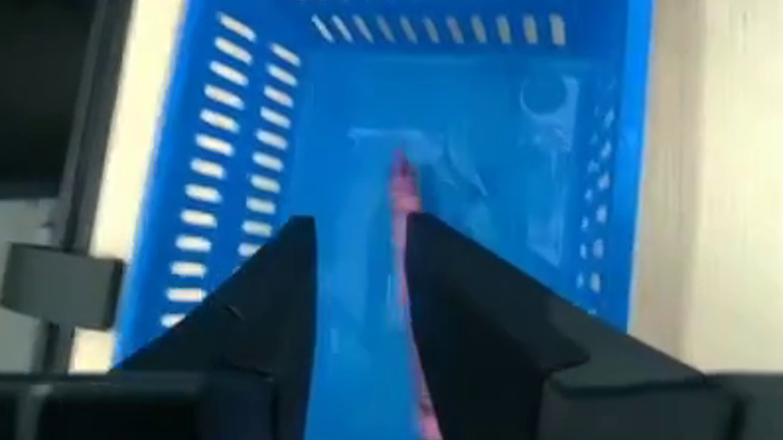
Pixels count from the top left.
Query: Is the separation between the blue basket near <432, 38> and the tool tip below 6 centimetres? (yes/no)
Result: no
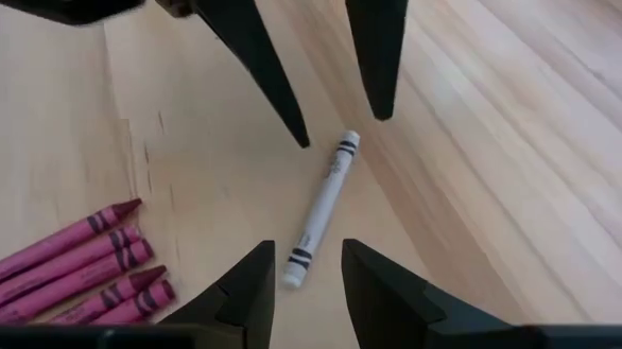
Query: Is the separation between the pink crayon near <19, 312> and the tool tip below 20 centimetres? (yes/no)
Result: yes
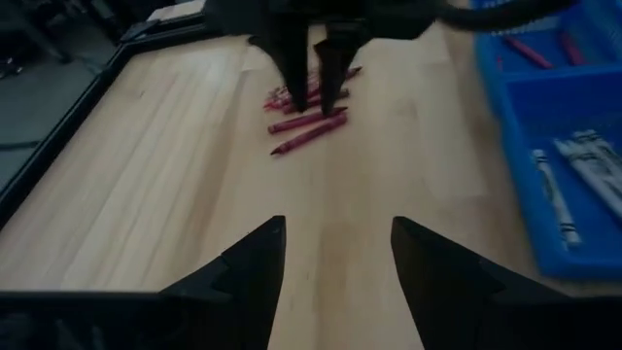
Query: Is the separation between the crayon near <288, 145> and the tool tip below 10 centimetres? (yes/no)
Result: no
